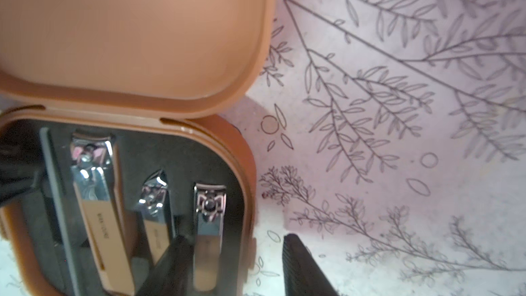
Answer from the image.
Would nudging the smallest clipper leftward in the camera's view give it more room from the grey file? No.
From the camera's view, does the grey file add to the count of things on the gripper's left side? Yes.
